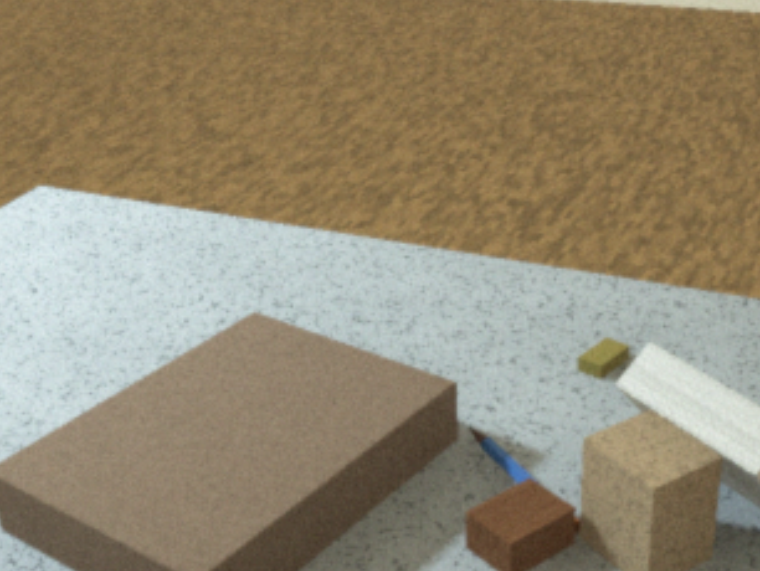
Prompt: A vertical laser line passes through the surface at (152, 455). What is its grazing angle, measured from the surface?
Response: 90°

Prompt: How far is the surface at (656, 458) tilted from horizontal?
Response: 0°

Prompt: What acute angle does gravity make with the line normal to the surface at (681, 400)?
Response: 38°

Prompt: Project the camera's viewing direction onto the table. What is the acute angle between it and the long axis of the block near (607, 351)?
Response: 44°

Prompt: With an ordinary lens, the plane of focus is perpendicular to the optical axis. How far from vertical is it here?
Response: 27°

